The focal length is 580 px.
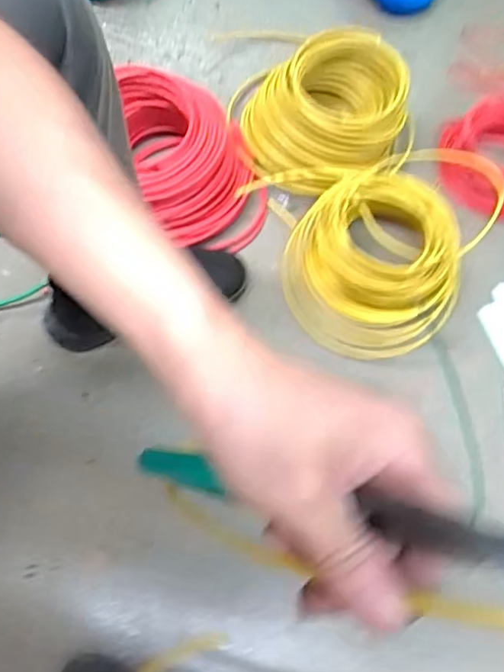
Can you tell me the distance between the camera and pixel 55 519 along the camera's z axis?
698 mm

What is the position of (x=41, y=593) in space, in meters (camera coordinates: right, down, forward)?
(-0.246, 0.294, 0.675)

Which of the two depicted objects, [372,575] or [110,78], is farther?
[110,78]

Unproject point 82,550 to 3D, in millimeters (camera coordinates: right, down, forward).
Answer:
(-202, 250, 690)

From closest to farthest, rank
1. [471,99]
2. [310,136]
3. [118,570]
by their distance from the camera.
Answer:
[118,570] → [310,136] → [471,99]

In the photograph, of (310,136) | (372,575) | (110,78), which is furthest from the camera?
(310,136)

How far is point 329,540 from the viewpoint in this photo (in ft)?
0.710

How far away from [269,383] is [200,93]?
0.707m

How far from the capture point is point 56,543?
2.260 ft

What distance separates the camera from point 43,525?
69.4 cm

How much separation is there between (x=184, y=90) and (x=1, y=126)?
2.066 feet

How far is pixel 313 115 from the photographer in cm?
83.3

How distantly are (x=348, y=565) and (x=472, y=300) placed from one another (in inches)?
29.02

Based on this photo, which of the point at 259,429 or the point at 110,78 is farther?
the point at 110,78

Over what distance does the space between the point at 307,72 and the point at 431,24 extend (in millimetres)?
302

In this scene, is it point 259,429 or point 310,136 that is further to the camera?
point 310,136

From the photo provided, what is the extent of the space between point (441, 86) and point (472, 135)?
17.7 cm

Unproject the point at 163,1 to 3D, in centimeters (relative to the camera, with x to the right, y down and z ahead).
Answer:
(-15.9, -59.6, 99.6)

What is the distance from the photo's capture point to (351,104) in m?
0.931

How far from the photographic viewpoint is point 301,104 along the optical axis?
0.827 meters

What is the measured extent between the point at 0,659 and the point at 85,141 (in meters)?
0.629

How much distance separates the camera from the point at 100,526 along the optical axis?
70.1 cm

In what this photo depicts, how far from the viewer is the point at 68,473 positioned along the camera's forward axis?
721 mm
